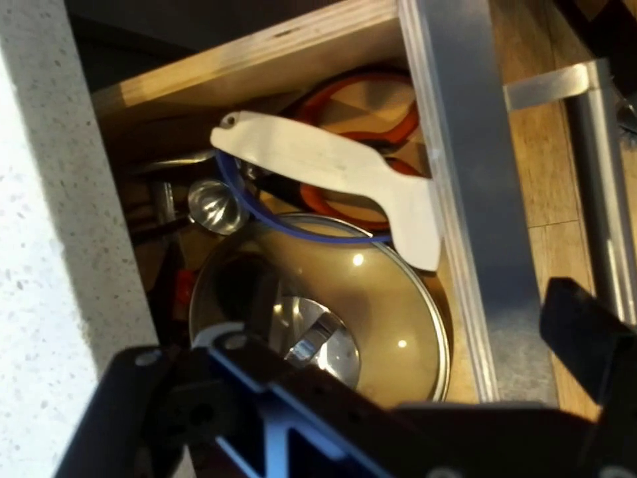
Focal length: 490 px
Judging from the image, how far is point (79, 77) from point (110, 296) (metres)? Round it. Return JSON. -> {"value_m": 0.09}
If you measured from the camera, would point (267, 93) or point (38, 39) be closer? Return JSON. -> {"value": "point (38, 39)"}
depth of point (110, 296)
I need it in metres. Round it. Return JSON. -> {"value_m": 0.19}
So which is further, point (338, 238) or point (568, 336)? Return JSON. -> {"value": "point (338, 238)"}
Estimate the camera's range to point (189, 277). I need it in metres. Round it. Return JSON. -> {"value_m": 0.34}
